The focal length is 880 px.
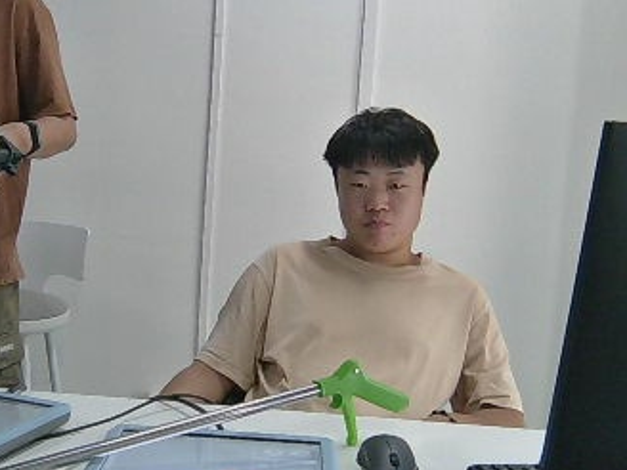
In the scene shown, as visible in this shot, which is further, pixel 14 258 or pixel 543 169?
pixel 543 169

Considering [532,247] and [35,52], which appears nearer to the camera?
[35,52]

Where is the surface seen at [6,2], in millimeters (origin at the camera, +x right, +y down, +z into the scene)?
(-619, -472, 1734)

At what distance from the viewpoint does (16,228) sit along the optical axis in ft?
5.878

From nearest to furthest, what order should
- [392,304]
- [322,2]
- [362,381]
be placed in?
[362,381] < [392,304] < [322,2]

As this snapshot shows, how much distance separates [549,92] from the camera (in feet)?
8.508

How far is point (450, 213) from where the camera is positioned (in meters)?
2.618

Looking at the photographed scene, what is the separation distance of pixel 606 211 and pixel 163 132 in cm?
195.8

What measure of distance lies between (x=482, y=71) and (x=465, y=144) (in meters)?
0.209

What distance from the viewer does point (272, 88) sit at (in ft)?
8.433

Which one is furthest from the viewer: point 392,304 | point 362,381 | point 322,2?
point 322,2

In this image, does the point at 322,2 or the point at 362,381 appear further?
the point at 322,2

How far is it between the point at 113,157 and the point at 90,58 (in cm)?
29.9

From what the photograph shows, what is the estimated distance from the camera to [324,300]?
1709mm

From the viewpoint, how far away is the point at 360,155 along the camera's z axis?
1.706m

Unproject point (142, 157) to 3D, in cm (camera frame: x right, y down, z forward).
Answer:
(-50.6, -23.0, 258.3)

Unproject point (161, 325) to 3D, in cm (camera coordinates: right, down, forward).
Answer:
(-45.7, 27.4, 263.1)

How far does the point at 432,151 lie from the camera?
5.733 ft

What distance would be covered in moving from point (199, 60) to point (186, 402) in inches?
56.05

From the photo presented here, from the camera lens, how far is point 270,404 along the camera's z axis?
3.887 feet

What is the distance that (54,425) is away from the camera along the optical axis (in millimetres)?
1173

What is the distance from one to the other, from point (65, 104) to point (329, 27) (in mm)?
989

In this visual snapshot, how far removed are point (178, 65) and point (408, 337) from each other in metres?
1.250
